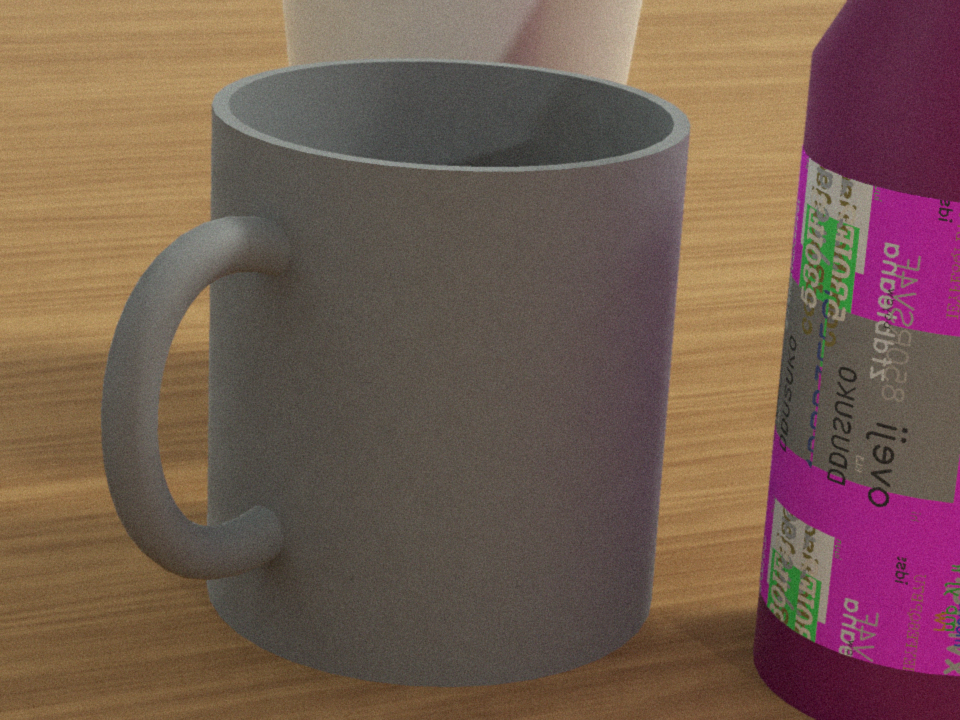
Camera-to-mug at (419, 367) range? Answer: 407 millimetres
How far into the scene is the spot at (805, 552), counting from the camera? Answer: 417 millimetres
For the log: distance between the mug at (419, 367) and the spot at (191, 224)? Answer: 311 millimetres
Check whether the spot at (427, 171) lies at a greater depth than the spot at (191, 224). Reply YES or NO. Answer: NO
